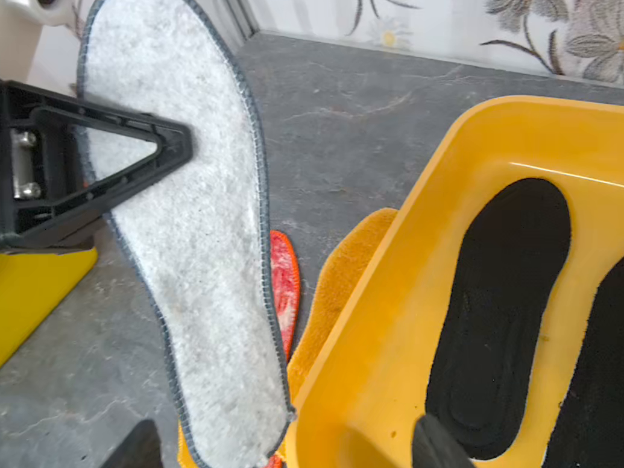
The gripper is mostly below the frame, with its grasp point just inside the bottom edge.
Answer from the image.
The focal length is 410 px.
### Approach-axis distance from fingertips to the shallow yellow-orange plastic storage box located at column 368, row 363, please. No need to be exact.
~18cm

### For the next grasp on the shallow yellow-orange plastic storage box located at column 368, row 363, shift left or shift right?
right

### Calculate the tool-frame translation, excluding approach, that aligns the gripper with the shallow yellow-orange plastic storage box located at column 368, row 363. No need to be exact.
7cm right, 16cm down

